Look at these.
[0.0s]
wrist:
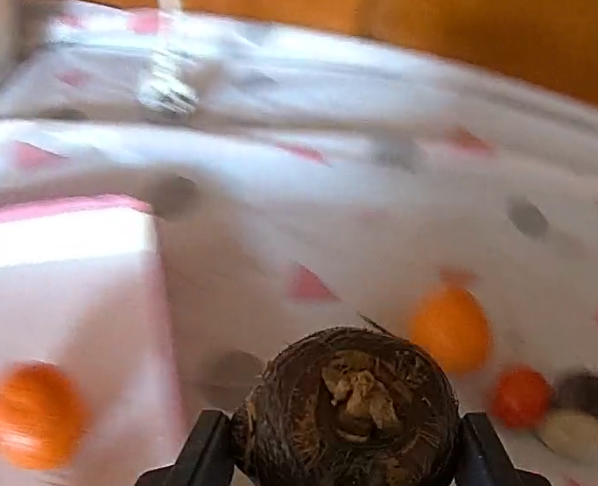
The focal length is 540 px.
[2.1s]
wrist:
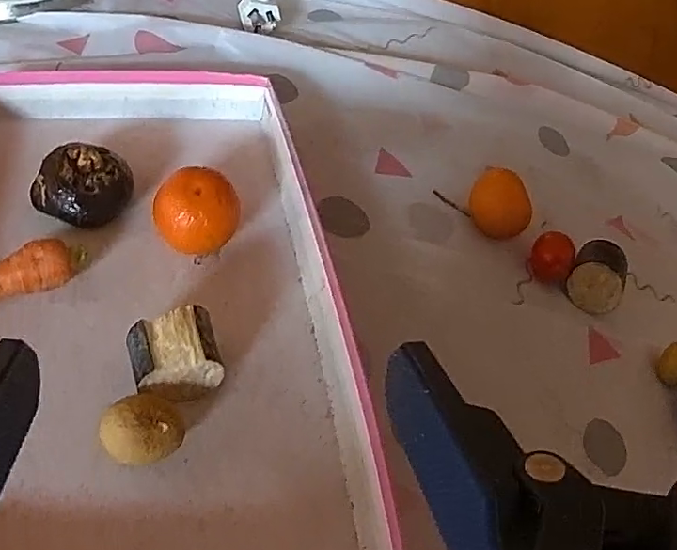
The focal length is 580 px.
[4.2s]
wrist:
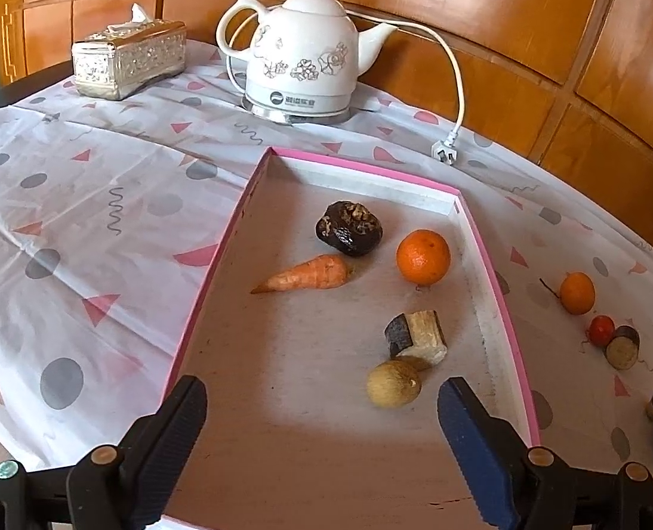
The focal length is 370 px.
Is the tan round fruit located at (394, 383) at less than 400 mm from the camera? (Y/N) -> Y.
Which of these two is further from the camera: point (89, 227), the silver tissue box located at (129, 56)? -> It would be the silver tissue box located at (129, 56).
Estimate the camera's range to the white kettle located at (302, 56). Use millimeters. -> I'd say 387 mm.
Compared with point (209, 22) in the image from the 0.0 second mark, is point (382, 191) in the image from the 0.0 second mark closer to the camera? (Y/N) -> Y.
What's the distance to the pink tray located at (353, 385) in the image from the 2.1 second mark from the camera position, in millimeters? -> Approximately 214 mm.
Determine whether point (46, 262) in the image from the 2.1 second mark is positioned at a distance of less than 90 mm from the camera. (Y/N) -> N.
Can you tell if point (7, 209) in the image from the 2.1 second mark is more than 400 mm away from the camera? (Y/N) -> N.
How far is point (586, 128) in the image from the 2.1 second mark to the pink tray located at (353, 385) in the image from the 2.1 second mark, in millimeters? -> About 335 mm, straight-line.
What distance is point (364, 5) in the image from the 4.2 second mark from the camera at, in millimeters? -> Maybe 459 mm.
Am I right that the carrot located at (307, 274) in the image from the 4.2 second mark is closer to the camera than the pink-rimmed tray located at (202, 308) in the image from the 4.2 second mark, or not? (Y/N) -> N.
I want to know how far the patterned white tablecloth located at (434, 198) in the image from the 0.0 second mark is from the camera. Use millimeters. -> Roughly 323 mm.
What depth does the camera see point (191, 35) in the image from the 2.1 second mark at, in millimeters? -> Its depth is about 363 mm.
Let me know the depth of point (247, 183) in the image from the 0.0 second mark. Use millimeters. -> Somewhere near 305 mm.
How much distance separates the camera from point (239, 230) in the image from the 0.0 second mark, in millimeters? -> Around 283 mm.
